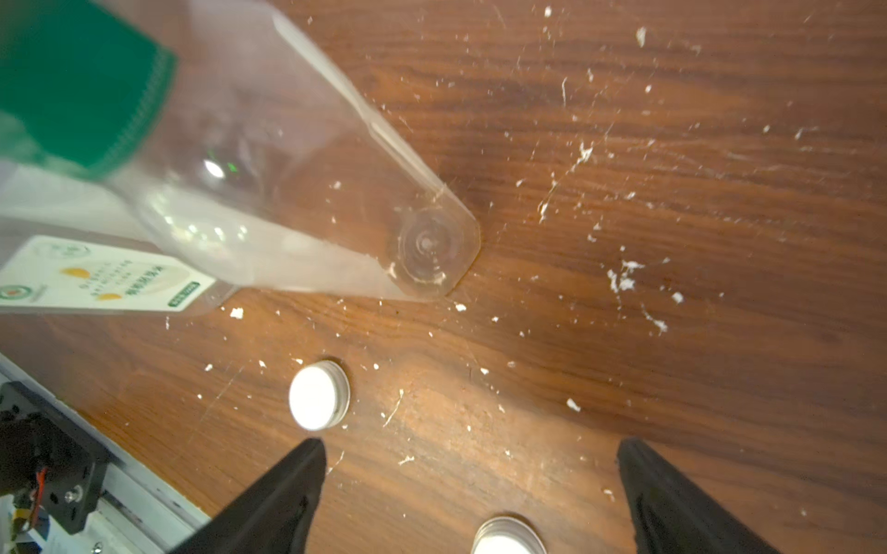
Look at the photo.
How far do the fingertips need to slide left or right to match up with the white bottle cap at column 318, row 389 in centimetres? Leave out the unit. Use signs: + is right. -9.3
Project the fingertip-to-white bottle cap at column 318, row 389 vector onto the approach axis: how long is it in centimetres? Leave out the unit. 8.8
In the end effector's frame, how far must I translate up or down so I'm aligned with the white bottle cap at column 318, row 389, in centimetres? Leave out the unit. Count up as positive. -6.3
